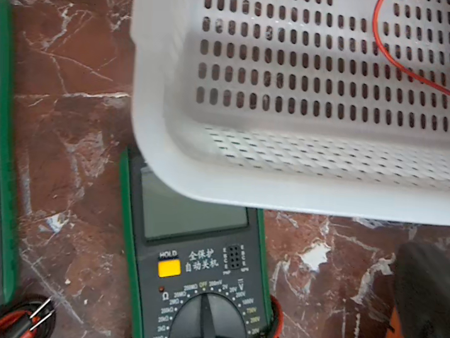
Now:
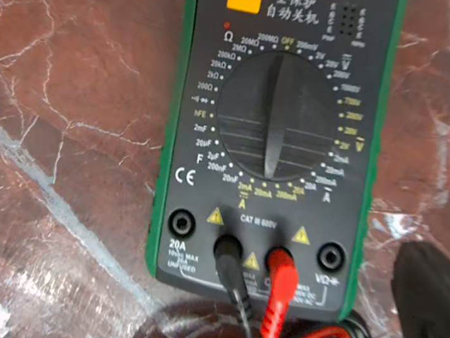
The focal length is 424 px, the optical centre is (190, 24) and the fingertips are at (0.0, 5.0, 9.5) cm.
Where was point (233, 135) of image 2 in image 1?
out of view
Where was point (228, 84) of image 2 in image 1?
out of view
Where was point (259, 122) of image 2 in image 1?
out of view
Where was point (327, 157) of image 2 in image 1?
out of view
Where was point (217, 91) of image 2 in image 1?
out of view
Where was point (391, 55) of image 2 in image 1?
[2, 116]
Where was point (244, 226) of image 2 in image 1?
out of view
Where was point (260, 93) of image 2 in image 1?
out of view
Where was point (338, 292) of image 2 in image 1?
out of view
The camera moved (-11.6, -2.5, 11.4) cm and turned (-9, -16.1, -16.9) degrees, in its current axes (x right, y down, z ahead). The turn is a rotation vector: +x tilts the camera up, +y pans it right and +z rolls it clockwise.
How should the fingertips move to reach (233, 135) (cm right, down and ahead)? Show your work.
In image 1: out of view, so can't triangulate
Depth by eye: about 15.9 cm
Right of the camera: about 1.6 cm
Down from the camera: about 3.9 cm
Offset = (right, down, depth) - fingertips = (1.6, 3.9, 15.9) - (0.0, 5.0, 9.5) = (1.6, -1.1, 6.4) cm
Would the fingertips close on that exact spot? no
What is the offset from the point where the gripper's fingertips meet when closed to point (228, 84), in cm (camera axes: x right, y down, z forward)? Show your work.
In image 1: out of view, so can't triangulate
Depth by eye: about 16.0 cm
Right of the camera: about 1.5 cm
Down from the camera: about 2.1 cm
Offset = (right, down, depth) - fingertips = (1.5, 2.1, 16.0) - (0.0, 5.0, 9.5) = (1.5, -2.9, 6.5) cm
Would the fingertips close on that exact spot? no
